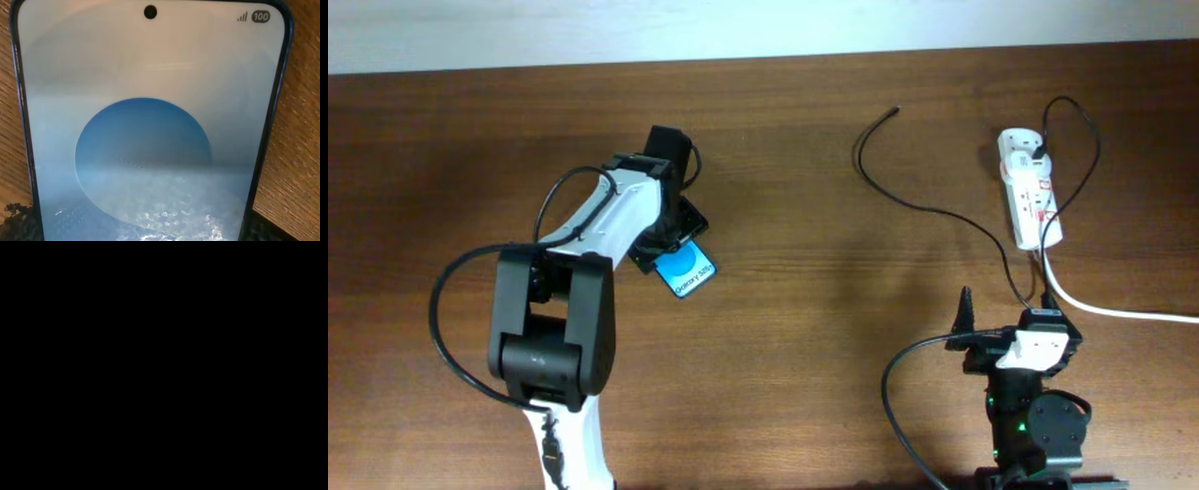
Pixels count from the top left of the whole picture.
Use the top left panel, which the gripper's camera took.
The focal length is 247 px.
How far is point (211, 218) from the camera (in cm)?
9.1
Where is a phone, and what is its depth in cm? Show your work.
Position in the image: (145, 142)
Endpoints: (25, 134), (268, 134)
Span in the image = 268 - 25 = 243 px
Actual span ≈ 8.0 cm
Depth = focal length × actual span / span in the image = 247 × 8.0 / 243 = 8.1 cm
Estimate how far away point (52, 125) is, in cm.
7.9
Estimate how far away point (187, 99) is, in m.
0.077
